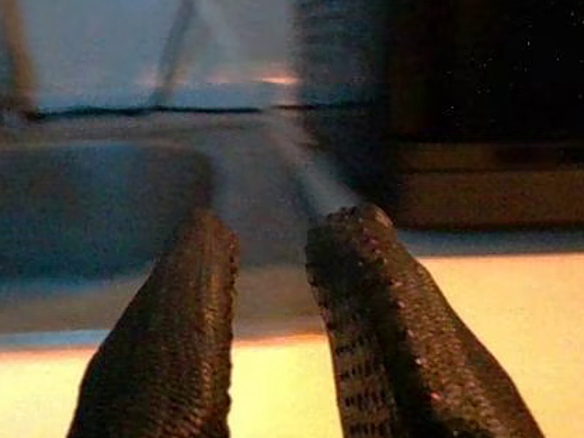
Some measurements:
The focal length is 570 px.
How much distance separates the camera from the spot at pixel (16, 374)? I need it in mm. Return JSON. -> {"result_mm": 184}
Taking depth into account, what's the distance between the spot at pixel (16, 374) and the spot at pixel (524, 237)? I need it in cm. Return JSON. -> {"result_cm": 23.5}
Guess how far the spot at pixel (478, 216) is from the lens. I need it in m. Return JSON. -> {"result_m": 0.283}
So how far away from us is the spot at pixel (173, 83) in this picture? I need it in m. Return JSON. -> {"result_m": 0.621}
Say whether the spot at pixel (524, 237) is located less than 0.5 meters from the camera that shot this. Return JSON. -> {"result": true}
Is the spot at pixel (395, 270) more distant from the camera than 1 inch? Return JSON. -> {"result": true}
